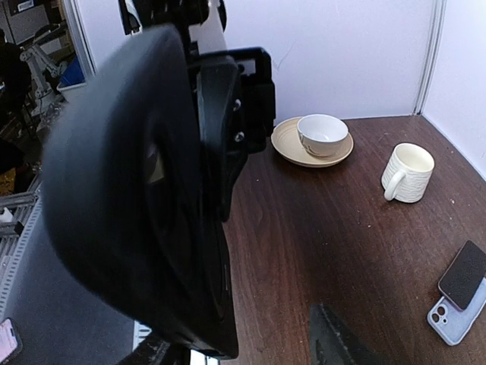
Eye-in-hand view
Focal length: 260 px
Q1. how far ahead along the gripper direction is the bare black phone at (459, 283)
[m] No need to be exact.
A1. 0.15 m

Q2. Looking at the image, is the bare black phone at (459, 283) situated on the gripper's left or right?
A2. right

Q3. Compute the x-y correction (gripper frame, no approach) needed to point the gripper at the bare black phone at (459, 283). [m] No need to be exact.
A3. right 0.35 m, down 0.19 m

